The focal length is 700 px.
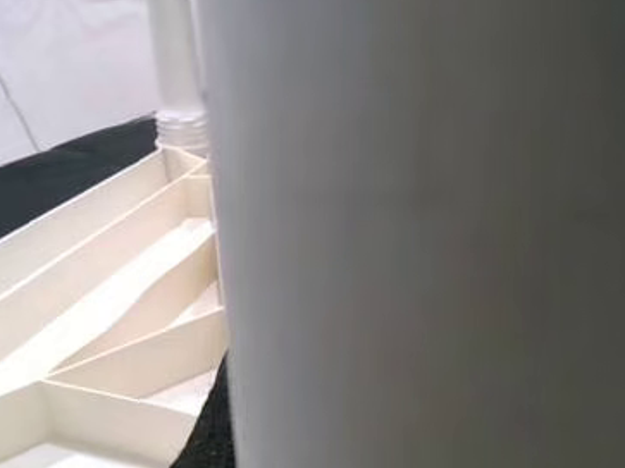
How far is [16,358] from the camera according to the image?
0.291m

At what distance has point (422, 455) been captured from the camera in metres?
0.059

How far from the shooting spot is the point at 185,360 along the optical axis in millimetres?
269

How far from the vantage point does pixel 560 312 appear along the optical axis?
2.05 inches

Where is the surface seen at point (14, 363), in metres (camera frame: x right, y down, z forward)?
(-0.121, 0.053, 0.288)

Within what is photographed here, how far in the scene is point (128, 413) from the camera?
0.791 feet

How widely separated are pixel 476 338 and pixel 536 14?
0.024 metres

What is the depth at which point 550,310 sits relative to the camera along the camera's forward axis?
0.171 feet

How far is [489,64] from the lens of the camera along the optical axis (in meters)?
0.047

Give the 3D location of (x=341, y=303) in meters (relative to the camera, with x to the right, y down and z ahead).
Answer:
(0.002, 0.006, 0.057)

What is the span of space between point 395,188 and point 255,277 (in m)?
0.016

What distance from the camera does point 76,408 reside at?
0.243 meters

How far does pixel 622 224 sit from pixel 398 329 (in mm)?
19

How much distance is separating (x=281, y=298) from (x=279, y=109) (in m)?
0.016

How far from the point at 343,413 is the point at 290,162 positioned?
2.2 cm

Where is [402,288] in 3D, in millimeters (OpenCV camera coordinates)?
(7, 4, 54)

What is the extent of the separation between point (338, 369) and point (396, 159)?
0.063 feet

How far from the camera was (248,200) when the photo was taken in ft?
0.194
